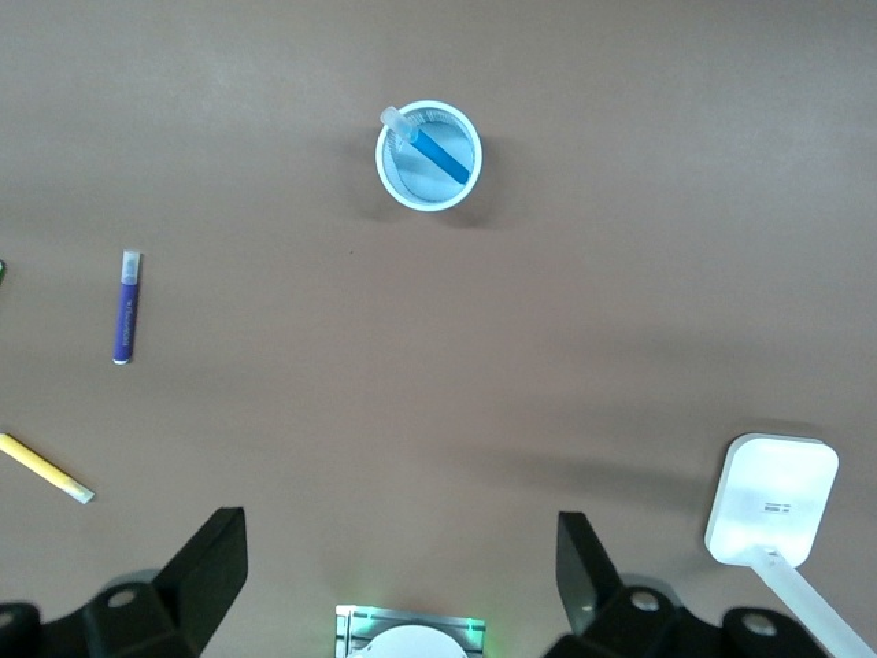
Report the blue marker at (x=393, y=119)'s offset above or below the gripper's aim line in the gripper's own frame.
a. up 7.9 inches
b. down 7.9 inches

a.

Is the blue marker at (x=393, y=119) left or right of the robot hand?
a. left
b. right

a.

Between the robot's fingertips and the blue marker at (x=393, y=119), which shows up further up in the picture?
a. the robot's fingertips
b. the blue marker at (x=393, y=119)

b.

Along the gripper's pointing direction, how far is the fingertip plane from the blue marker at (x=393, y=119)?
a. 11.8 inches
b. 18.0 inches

a.

